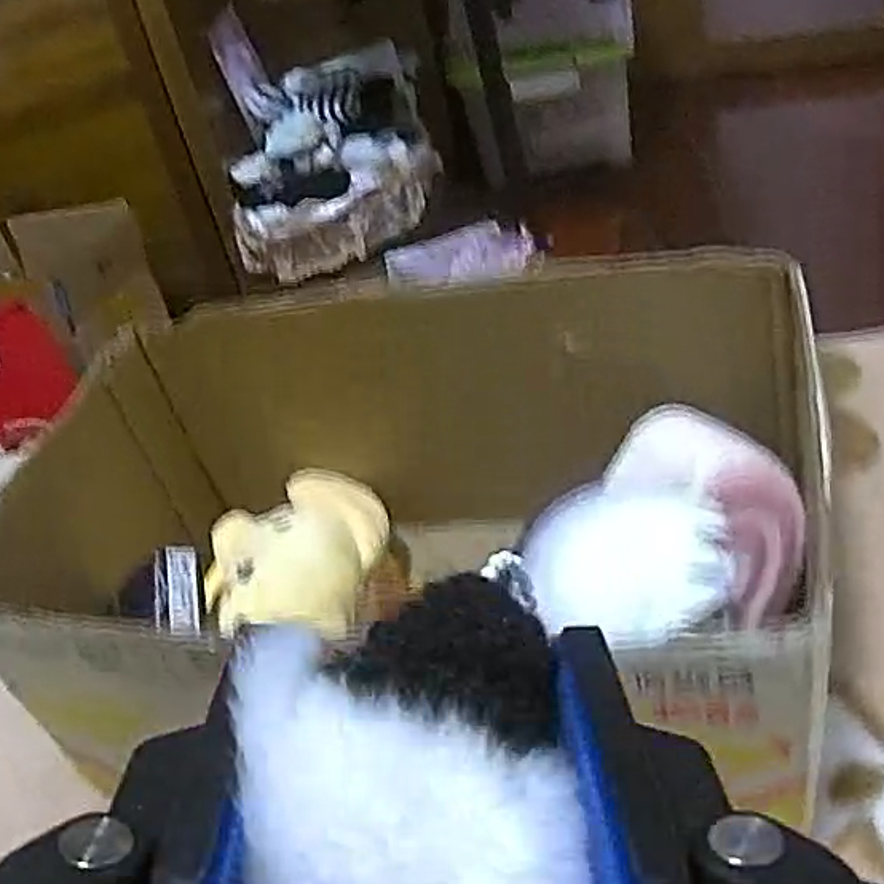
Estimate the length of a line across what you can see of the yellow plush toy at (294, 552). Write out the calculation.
Real span ~ 6.1 cm
Opposite edges: (213, 551), (381, 554)
Span in the image = sqrt((381 - 213)**2 + (554 - 551)**2) = 168 px
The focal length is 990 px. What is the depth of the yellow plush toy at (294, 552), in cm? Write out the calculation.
Distance = focal length * real span / span in the image = 990 * 6.1 / 168 = 35.9 cm
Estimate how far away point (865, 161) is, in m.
1.51
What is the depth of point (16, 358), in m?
1.03
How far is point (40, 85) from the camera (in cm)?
136.9
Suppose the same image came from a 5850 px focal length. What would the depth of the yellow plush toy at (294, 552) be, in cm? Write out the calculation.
Distance = focal length * real span / span in the image = 5850 * 6.1 / 168 = 212.4 cm
